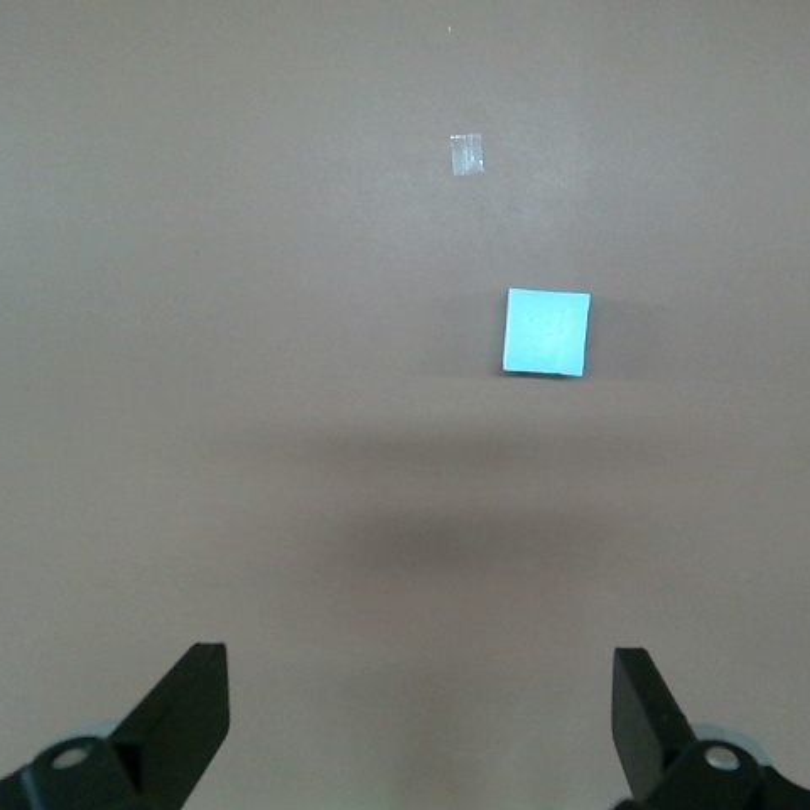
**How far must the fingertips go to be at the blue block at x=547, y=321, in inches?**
15 in

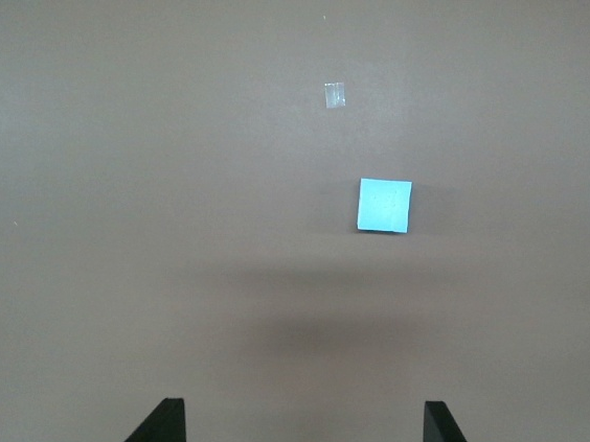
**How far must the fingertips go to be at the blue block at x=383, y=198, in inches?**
15 in

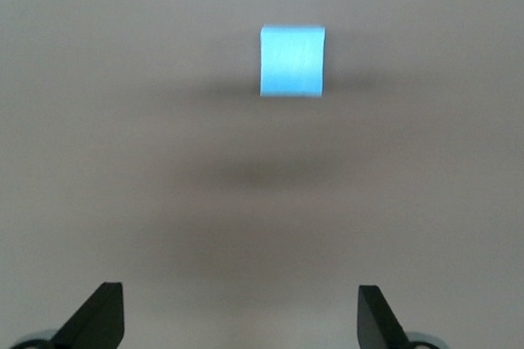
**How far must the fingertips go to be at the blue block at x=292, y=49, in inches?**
11 in

